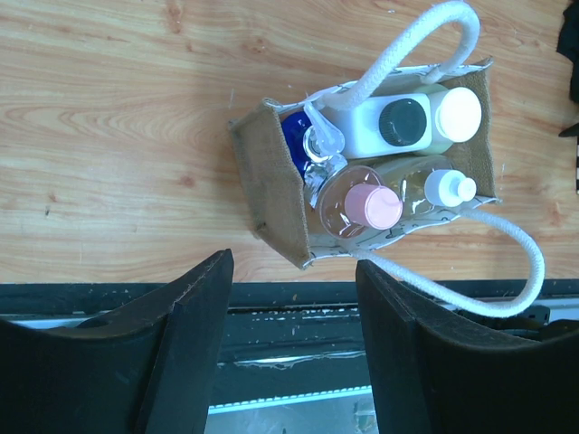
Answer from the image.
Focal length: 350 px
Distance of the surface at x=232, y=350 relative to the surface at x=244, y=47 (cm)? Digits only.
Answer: 35.4
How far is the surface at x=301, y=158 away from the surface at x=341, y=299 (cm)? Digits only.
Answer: 27.2
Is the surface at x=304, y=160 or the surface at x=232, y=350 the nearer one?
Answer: surface at x=304, y=160
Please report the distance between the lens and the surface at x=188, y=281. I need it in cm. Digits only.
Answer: 10.9
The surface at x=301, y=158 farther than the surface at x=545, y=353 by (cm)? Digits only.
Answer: 23.8
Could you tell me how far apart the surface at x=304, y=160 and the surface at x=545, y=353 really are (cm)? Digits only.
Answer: 24.7
